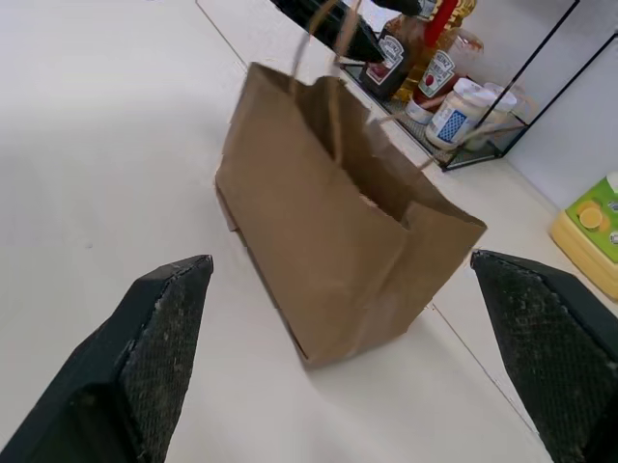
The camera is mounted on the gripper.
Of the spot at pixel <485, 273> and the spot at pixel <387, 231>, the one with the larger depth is the spot at pixel <387, 231>.
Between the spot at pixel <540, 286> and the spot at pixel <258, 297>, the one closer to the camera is the spot at pixel <540, 286>.
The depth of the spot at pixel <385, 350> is 320 mm.
